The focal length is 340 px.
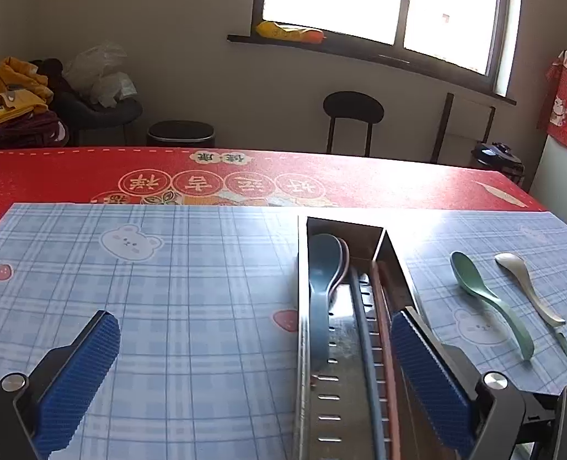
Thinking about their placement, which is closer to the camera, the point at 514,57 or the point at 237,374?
the point at 237,374

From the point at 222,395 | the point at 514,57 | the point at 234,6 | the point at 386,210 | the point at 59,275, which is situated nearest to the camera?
the point at 222,395

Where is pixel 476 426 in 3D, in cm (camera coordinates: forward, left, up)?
(6.1, -4.7, -4.7)

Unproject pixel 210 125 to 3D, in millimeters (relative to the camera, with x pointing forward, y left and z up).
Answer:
(1229, 272, 398)

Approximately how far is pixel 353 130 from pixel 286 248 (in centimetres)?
111.9

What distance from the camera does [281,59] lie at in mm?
1164

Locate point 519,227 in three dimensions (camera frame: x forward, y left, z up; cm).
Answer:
(49.4, -41.8, 0.0)

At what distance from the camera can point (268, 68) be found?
1.171 m

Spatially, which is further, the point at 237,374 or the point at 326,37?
the point at 326,37

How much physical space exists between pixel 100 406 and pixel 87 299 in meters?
0.101

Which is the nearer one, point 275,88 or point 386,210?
point 386,210

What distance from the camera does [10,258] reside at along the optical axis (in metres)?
0.252

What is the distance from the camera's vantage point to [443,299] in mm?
310

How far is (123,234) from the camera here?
32.3 cm

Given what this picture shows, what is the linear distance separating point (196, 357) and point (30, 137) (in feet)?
2.193

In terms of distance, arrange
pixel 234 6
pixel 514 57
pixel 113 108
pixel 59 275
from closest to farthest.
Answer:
pixel 59 275, pixel 113 108, pixel 234 6, pixel 514 57

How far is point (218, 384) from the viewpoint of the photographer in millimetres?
203

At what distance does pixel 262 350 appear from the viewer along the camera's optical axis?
23.5 cm

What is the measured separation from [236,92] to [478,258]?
1.062 m

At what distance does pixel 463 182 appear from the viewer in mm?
639

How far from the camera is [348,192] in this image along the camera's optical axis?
1.622 ft

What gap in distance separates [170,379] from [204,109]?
1.156 meters

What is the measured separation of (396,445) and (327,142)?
1244 millimetres
